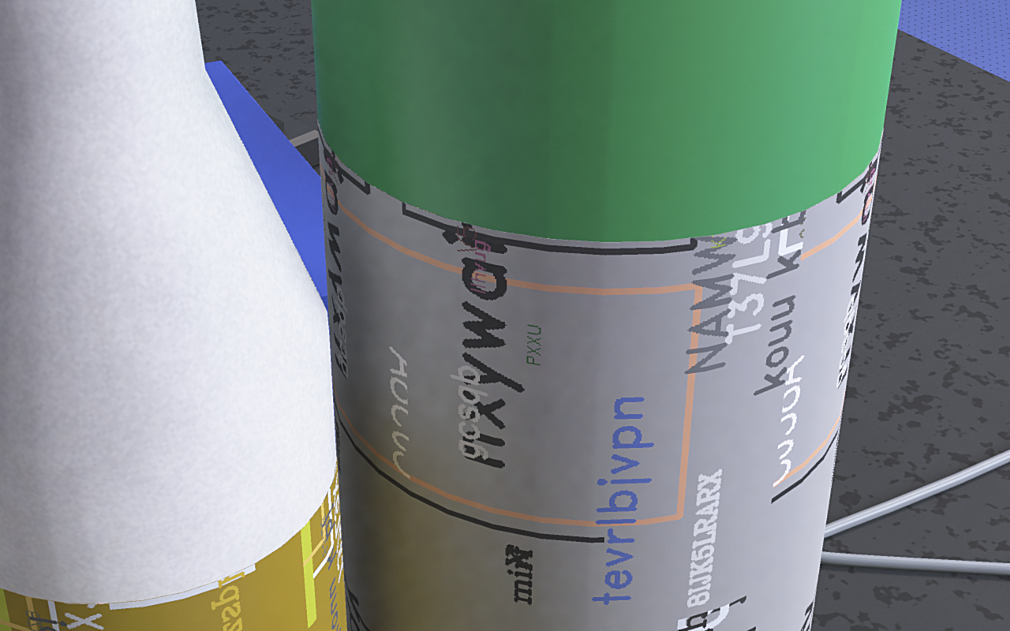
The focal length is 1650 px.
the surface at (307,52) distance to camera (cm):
65.8
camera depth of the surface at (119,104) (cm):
19.9
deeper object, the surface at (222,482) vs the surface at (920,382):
surface at (920,382)
